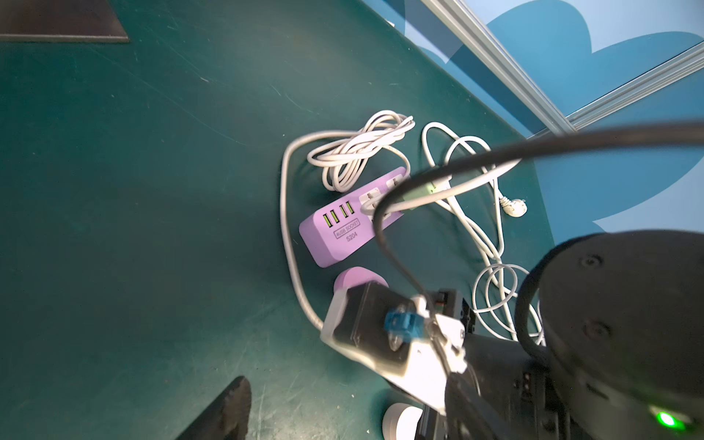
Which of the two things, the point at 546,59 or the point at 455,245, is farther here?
the point at 546,59

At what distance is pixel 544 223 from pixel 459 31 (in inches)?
18.22

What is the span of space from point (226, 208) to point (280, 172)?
6.2cm

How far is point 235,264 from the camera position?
199mm

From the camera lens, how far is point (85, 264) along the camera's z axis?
15.2cm

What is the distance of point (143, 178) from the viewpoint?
0.178 meters

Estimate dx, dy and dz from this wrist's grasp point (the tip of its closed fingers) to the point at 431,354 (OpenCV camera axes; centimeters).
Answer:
(4.6, 0.9, 4.0)

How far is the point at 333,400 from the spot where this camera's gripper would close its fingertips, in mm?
147

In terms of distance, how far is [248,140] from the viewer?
0.753ft

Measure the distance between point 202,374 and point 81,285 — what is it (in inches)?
3.52

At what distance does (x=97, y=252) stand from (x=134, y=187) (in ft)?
0.152

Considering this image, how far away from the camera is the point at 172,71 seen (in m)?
0.206

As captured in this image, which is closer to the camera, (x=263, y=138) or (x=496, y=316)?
(x=263, y=138)

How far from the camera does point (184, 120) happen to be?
0.203 metres

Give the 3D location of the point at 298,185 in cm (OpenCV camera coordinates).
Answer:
(-4.9, -5.0, 24.8)

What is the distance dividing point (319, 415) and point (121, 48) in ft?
1.031

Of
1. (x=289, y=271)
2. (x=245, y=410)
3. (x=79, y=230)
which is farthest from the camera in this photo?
(x=289, y=271)

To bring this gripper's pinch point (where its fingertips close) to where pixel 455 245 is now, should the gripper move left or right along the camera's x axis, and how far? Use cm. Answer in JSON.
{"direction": "right", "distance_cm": 16.4}

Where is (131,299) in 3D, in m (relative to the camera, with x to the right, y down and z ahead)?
(-0.140, 0.036, 0.160)

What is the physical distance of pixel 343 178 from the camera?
0.270m

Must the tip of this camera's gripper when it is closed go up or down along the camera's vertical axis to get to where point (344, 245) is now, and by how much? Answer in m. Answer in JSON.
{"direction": "up", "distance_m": 0.044}

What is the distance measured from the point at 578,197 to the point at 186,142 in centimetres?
82.4

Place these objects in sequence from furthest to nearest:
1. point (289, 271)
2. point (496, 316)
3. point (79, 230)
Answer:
point (496, 316) > point (289, 271) > point (79, 230)

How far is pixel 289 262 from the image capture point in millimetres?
222

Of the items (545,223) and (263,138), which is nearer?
(263,138)

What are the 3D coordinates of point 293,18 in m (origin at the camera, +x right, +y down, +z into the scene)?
(-0.065, -0.249, 0.297)

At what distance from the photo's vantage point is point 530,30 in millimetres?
456
